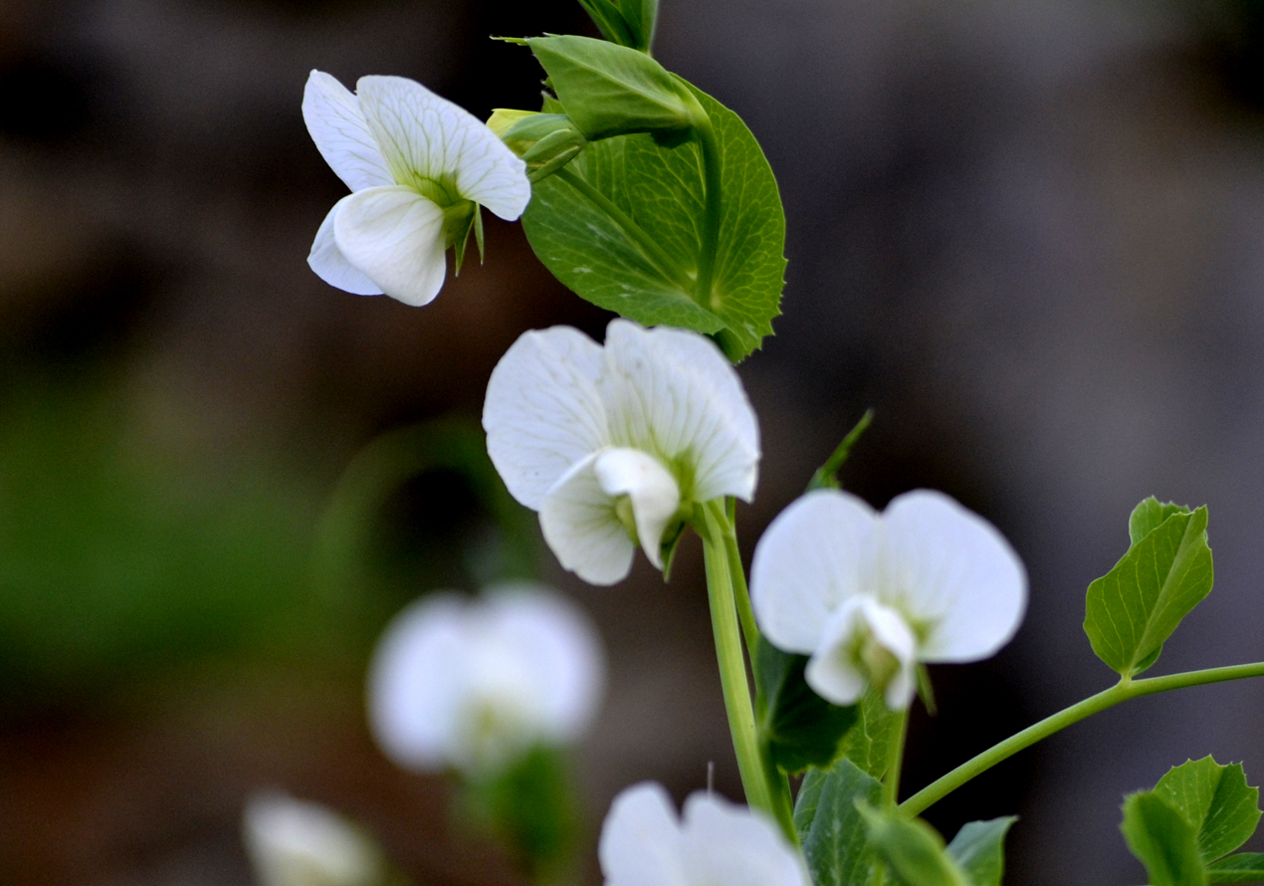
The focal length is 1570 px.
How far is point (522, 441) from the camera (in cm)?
22.5
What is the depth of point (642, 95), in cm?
22.7
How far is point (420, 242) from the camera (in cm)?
23.9
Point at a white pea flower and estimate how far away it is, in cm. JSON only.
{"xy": [885, 590], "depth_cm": 19.6}
